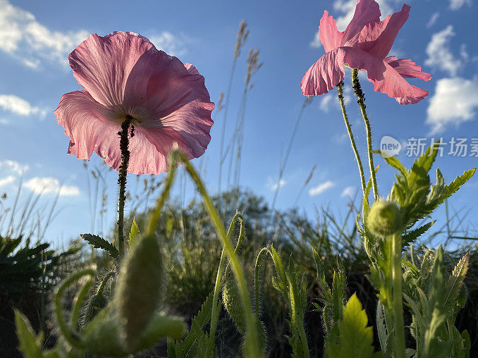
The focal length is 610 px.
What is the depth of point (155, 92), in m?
0.30
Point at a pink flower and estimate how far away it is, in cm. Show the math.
Location: (138, 98)
Endpoints: (75, 77), (209, 132)
Span in the image = √((209 - 75)² + (132 - 77)²) = 145 px
Real span ≈ 7.3 cm
Depth = focal length × real span / span in the image = 610 × 7.3 / 145 = 30.7 cm
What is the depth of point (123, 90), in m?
0.30
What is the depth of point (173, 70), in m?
0.29
